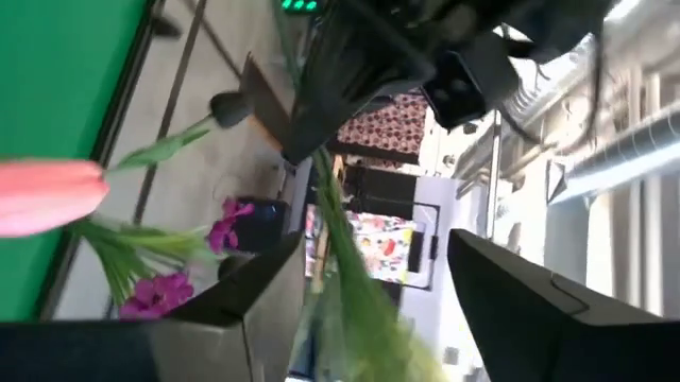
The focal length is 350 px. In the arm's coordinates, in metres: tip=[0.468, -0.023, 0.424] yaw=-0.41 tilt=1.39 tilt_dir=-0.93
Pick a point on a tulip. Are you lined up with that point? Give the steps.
Tulip: pixel (53, 190)
Spot straight below the gripper: left of the picture
Gap right in the picture ≈ 0.006 m
Gap up in the picture ≈ -0.014 m
Picture right, in the arm's axes = (cos(yaw), sin(yaw)) = (cos(-0.41), sin(-0.41)) = (0.917, -0.399)
Picture up, in the arm's axes = (-sin(yaw), cos(yaw)) = (0.399, 0.917)
Move = gap right × picture right + gap up × picture up = 0.006 × (0.917, -0.399) + (-0.014) × (0.399, 0.917) = (0.000, -0.015) m
Goal = tip + move = (0.468, -0.023) + (0.000, -0.015) = (0.468, -0.038) m
Distance to move = √(0.000² + (-0.015)²) = 0.015 m
Lined up (within 0.02 m)? 0.015 < 0.02, so yes
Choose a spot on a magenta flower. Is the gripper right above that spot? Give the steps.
Magenta flower: pixel (164, 292)
Spot straight below the gripper: left of the picture
Gap right in the picture ≈ 0.035 m
Gap up in the picture ≈ -0.205 m
Picture right, in the arm's axes = (cos(yaw), sin(yaw)) = (cos(-0.41), sin(-0.41)) = (0.917, -0.399)
Picture up, in the arm's axes = (-sin(yaw), cos(yaw)) = (0.399, 0.917)
Move = gap right × picture right + gap up × picture up = 0.035 × (0.917, -0.399) + (-0.205) × (0.399, 0.917) = (-0.050, -0.202) m
Goal = tip + move = (0.468, -0.023) + (-0.050, -0.202) = (0.418, -0.225) m
Distance to move = √((-0.050)² + (-0.202)²) = 0.208 m
Lined up (within 0.02 m)? 0.208 ≥ 0.02, so no
